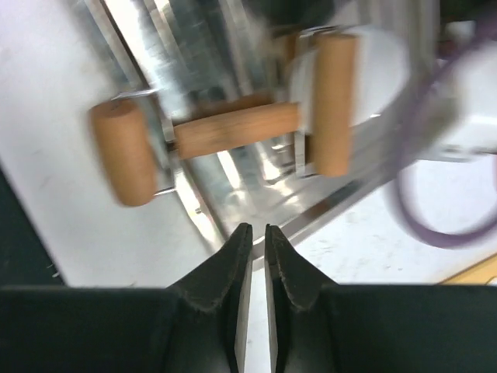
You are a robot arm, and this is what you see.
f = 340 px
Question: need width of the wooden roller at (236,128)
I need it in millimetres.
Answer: 23 mm, roughly.

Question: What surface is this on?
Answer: A scuffed white surface

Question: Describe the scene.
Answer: A dark two-fingered gripper points toward several cylindrical wooden pieces with metal parts, in and around a clear container. A blurry purple loop shows at the right. Everything sits on a white surface with dark scuff marks.

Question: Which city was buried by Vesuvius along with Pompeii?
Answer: Herculaneum

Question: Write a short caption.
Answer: A dark gripper reaches toward cylindrical wooden pieces with metal parts around a clear container.

